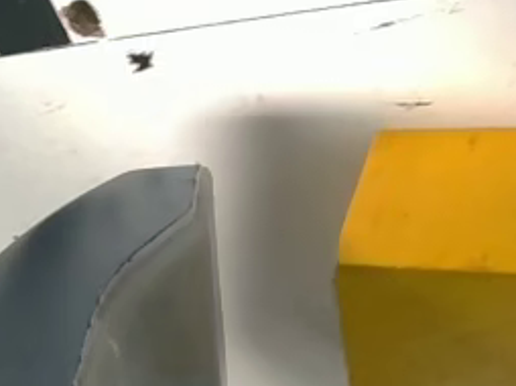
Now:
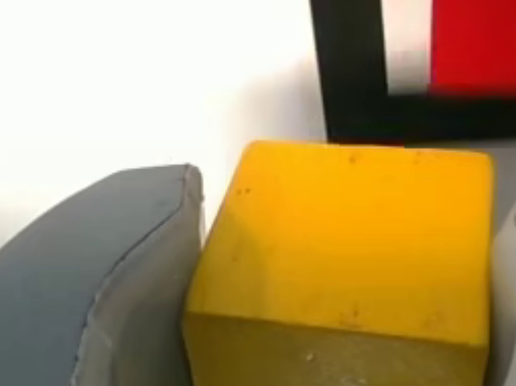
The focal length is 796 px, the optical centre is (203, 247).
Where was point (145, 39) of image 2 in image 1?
out of view
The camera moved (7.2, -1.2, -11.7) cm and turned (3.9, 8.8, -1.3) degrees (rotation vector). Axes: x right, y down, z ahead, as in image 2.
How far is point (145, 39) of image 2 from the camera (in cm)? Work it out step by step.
In image 1: out of view, so can't triangulate
Depth by eye ≈ 22.3 cm
